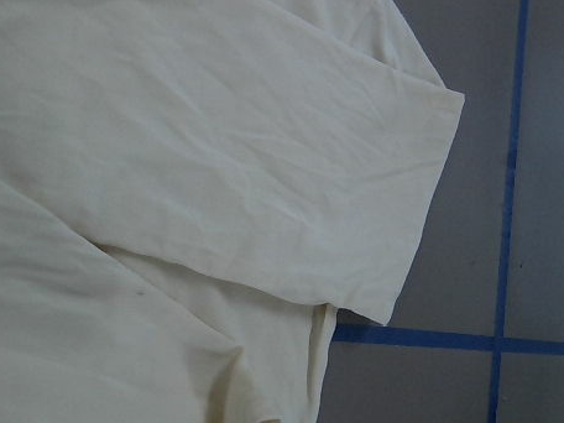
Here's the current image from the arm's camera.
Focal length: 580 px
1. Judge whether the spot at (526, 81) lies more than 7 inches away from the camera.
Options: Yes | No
Yes
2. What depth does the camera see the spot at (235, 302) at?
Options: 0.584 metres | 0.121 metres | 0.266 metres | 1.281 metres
0.266 metres
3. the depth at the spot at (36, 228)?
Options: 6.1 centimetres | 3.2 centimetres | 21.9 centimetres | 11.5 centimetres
21.9 centimetres
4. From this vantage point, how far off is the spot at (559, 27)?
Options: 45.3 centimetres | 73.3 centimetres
45.3 centimetres
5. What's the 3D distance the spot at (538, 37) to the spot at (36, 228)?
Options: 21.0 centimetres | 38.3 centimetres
38.3 centimetres
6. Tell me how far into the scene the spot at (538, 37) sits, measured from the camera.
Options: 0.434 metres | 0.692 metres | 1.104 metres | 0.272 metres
0.434 metres
